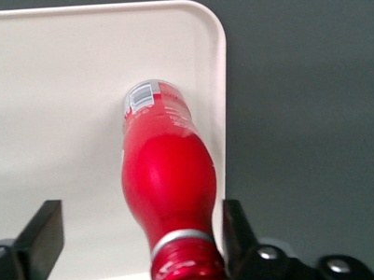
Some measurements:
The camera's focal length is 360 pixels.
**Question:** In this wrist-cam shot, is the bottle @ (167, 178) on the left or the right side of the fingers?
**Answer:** right

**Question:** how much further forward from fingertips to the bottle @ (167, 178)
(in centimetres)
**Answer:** 0.8 cm

